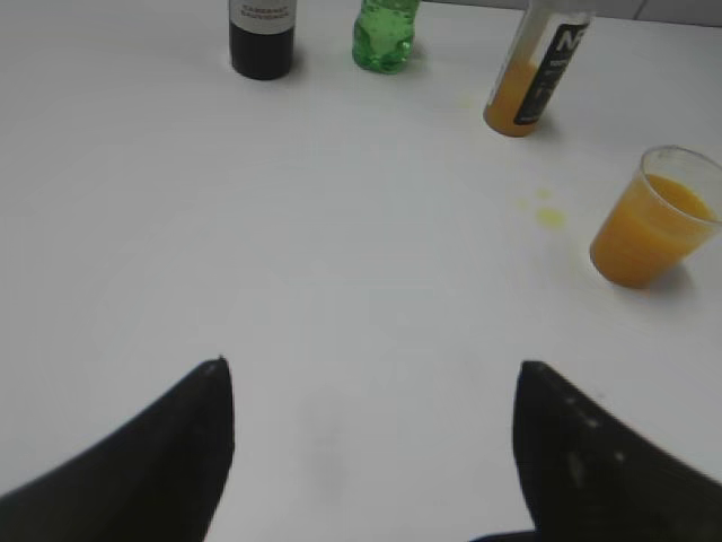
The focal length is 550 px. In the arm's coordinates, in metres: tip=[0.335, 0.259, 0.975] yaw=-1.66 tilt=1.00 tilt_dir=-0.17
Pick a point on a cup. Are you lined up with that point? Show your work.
Cup: at (668, 211)
Spot straight below the gripper: below the picture
Gap right in the picture ~ 0.202 m
Gap up in the picture ~ 0.186 m
Picture right, in the arm's axes = (cos(yaw), sin(yaw)) = (cos(-1.66), sin(-1.66)) = (-0.089, -0.996)
Picture up, in the arm's axes = (-sin(yaw), cos(yaw)) = (0.996, -0.089)
Move = gap right * picture right + gap up * picture up = 0.202 * (-0.089, -0.996) + 0.186 * (0.996, -0.089) = (0.167, -0.218) m
New position = tip + move = (0.335, 0.259) + (0.167, -0.218) = (0.502, 0.041) m
Distance to move = sqrt(0.167**2 + (-0.218)**2) = 0.275 m
Lined up (within 0.02 m)? 0.275 >= 0.02, so no
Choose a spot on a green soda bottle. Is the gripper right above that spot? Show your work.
Green soda bottle: at (385, 23)
Spot straight below the gripper: below the picture
Gap right in the picture ~ 0.033 m
Gap up in the picture ~ 0.416 m
Picture right, in the arm's axes = (cos(yaw), sin(yaw)) = (cos(-1.66), sin(-1.66)) = (-0.089, -0.996)
Picture up, in the arm's axes = (-sin(yaw), cos(yaw)) = (0.996, -0.089)
Move = gap right * picture right + gap up * picture up = 0.033 * (-0.089, -0.996) + 0.416 * (0.996, -0.089) = (0.411, -0.070) m
New position = tip + move = (0.335, 0.259) + (0.411, -0.070) = (0.746, 0.189) m
Distance to move = sqrt(0.411**2 + (-0.070)**2) = 0.417 m
Lined up (within 0.02 m)? 0.417 >= 0.02, so no
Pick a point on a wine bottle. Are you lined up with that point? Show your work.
Wine bottle: at (262, 23)
Spot straight below the gripper: below the picture
Gap right in the picture ~ -0.072 m
Gap up in the picture ~ 0.387 m
Picture right, in the arm's axes = (cos(yaw), sin(yaw)) = (cos(-1.66), sin(-1.66)) = (-0.089, -0.996)
Picture up, in the arm's axes = (-sin(yaw), cos(yaw)) = (0.996, -0.089)
Move = gap right * picture right + gap up * picture up = -0.072 * (-0.089, -0.996) + 0.387 * (0.996, -0.089) = (0.392, 0.037) m
New position = tip + move = (0.335, 0.259) + (0.392, 0.037) = (0.727, 0.296) m
Distance to move = sqrt(0.392**2 + 0.037**2) = 0.394 m
Lined up (within 0.02 m)? 0.394 >= 0.02, so no
